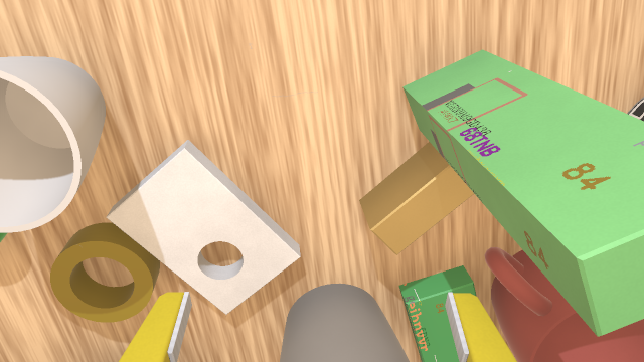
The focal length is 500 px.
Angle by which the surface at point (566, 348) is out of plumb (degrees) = 6
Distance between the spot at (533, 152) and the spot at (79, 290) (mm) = 235
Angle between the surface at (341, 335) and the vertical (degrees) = 6
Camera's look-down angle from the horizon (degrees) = 65
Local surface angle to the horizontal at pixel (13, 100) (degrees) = 0
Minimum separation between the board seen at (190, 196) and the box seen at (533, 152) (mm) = 92
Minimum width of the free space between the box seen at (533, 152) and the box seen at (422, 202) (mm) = 8
